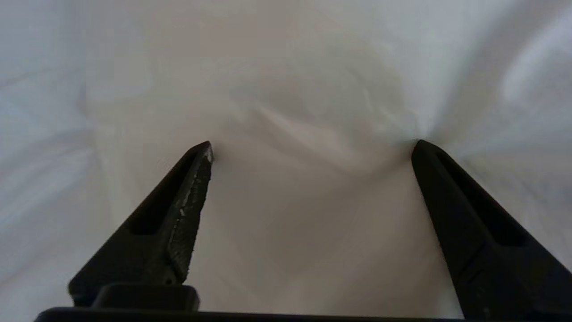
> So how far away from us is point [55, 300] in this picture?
That's 14.6 centimetres.
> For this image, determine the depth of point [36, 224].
Close to 14.2 centimetres.
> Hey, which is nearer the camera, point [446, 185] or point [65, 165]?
Point [446, 185] is in front.
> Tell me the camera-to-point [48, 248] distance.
About 14.4 centimetres from the camera.
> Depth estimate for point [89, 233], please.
That's 14.9 centimetres.
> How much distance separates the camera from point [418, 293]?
It's roughly 14.2 centimetres from the lens.
